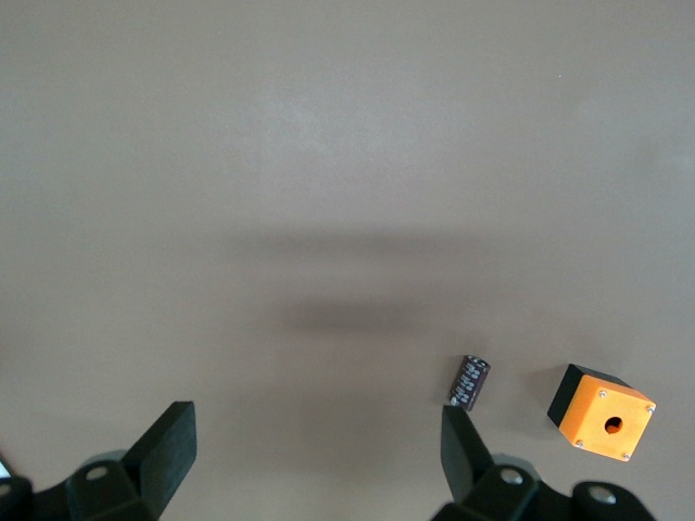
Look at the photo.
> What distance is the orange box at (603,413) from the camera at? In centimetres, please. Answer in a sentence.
From the lens, the orange box at (603,413) is about 47.0 centimetres away.
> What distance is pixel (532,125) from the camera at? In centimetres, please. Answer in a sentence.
From the lens, pixel (532,125) is about 46.3 centimetres away.
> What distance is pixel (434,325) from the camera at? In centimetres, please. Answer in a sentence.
From the lens, pixel (434,325) is about 50.8 centimetres away.
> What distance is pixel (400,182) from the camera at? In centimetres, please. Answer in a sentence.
From the lens, pixel (400,182) is about 47.5 centimetres away.
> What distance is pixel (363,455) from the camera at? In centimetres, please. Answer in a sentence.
From the lens, pixel (363,455) is about 54.3 centimetres away.
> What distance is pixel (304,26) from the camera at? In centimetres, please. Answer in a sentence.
From the lens, pixel (304,26) is about 44.2 centimetres away.
